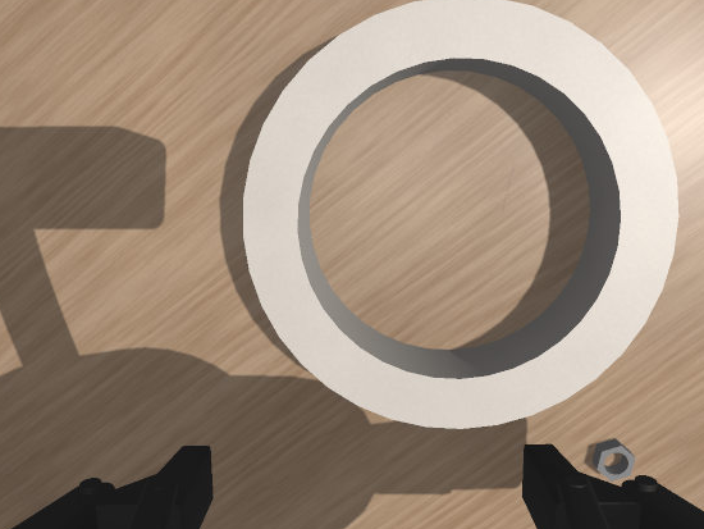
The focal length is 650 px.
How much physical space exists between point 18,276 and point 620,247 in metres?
0.162

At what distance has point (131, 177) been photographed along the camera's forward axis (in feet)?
0.593

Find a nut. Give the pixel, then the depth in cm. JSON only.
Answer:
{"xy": [617, 469], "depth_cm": 18.5}

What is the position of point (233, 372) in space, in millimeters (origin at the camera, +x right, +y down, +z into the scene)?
(-34, 31, 189)

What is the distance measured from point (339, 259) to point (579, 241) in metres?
0.066

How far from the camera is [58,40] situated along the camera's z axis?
175 millimetres

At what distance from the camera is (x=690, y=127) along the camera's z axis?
170 mm

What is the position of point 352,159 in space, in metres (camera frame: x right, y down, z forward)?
(0.000, -0.028, 0.176)

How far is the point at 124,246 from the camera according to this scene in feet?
0.604

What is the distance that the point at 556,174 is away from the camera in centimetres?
17.4

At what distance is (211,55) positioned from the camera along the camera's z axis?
17.4 centimetres

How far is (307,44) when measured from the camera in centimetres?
17.2

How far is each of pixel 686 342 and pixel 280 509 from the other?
12.7 centimetres

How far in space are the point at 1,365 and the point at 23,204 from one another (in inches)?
1.91

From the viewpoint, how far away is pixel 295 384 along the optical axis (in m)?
0.188
